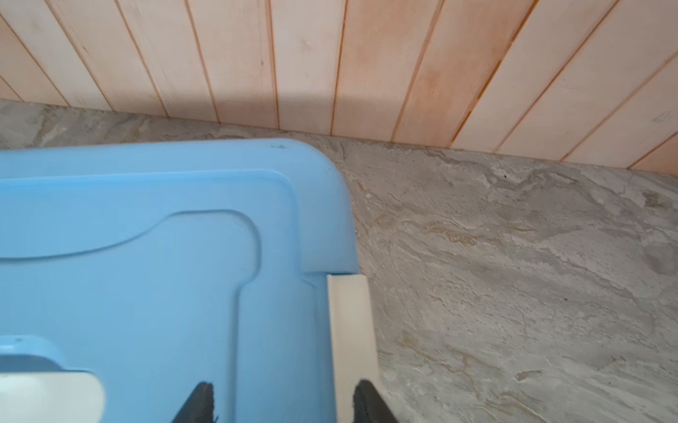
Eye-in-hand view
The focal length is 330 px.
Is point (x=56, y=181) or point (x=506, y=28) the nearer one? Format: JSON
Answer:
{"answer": "point (x=56, y=181)"}
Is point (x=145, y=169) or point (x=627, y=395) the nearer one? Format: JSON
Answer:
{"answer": "point (x=145, y=169)"}
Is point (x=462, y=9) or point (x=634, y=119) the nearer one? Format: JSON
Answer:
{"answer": "point (x=462, y=9)"}
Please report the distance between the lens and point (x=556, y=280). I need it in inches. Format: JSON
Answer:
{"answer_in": 13.9}
